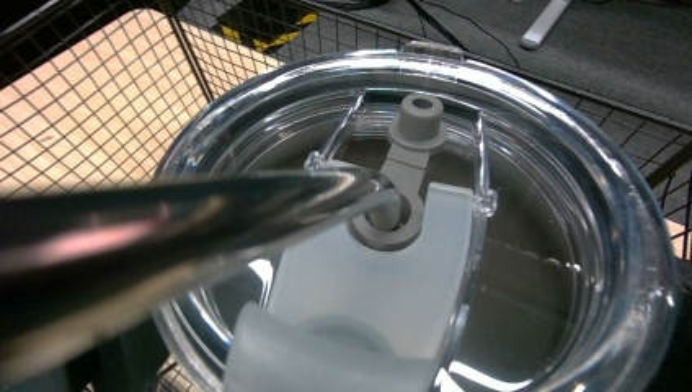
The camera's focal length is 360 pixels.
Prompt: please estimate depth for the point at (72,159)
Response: 0.35 meters

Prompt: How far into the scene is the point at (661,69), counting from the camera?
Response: 1.29 meters

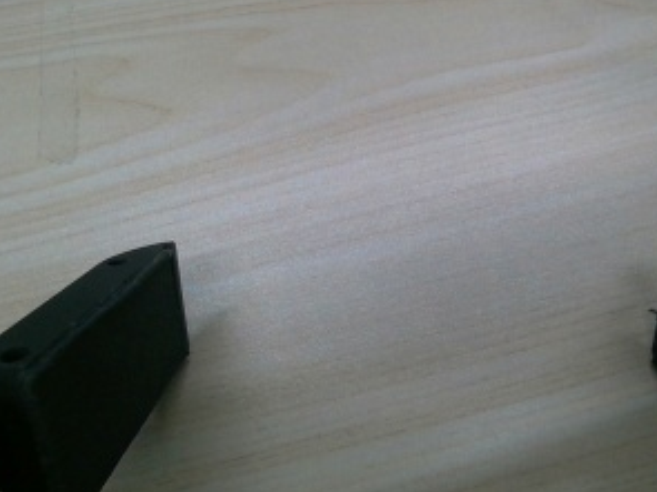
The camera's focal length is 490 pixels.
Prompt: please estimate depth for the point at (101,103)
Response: 0.13 meters

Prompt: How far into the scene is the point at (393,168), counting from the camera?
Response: 0.12 meters

